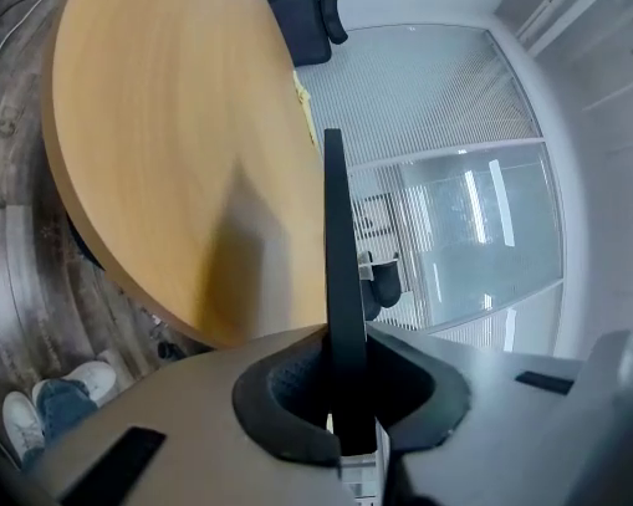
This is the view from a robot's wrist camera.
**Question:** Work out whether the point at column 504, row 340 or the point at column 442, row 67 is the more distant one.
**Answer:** point at column 504, row 340

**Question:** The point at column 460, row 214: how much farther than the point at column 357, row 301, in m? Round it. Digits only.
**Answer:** 0.79

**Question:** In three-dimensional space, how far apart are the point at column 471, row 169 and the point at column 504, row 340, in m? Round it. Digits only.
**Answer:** 1.24

